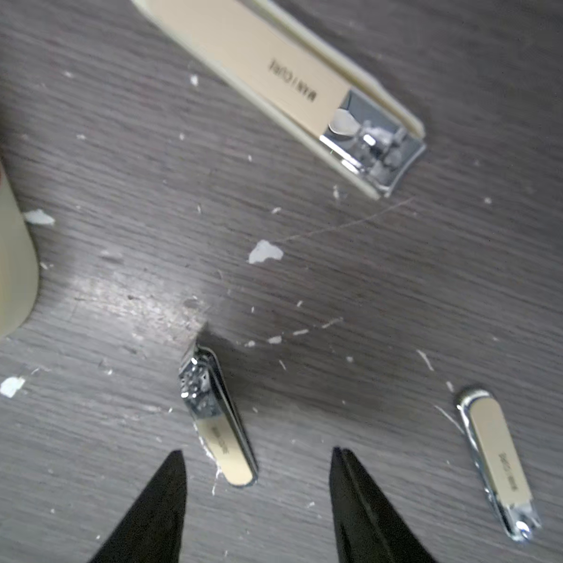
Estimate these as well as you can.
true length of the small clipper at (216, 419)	6 cm
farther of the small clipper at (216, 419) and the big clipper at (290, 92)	the small clipper
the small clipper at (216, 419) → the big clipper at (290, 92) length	10 cm
